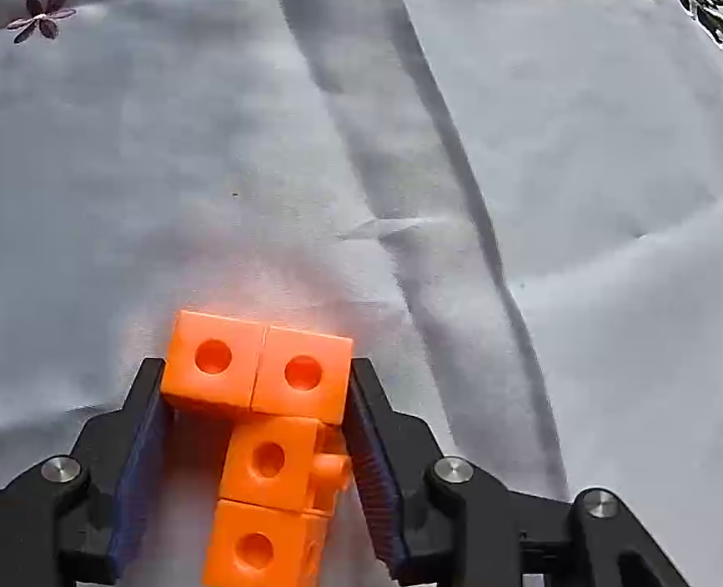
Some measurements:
Input: In three-dimensional space, how far apart are the point at x=110, y=63 and the point at x=34, y=117? (in inches)
Output: 1.2 inches.
Input: does the point at x=110, y=63 sit closer to the lens than the point at x=581, y=517 does
Yes or no?
Output: No.
Input: i need the depth for the point at x=343, y=305
(in inches)
Output: 5.2 inches.
Input: Quick one: depth of the point at x=270, y=419? (in inches)
Output: 4.0 inches.
Input: Depth reading at the point at x=279, y=134? (in inches)
Output: 5.7 inches.
Input: Say whether the point at x=238, y=433 sits closer to the lens than the point at x=34, y=117 does. Yes or no?
Output: Yes.
